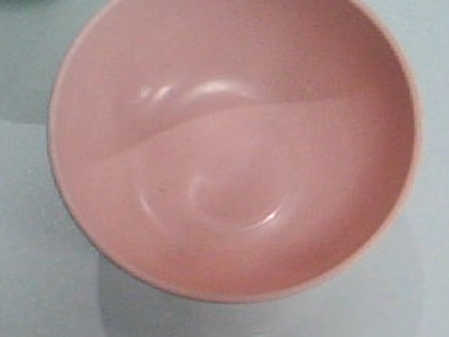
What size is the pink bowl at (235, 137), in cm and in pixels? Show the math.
Physical size ≈ 13.5 cm
Opposite edges: (106, 255), (359, 3)
Size in the image = √((359 − 106)² + (255 − 3)²) = 357 px
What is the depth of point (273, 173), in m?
0.31
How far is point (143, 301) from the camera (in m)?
0.31
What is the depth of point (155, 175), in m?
0.31
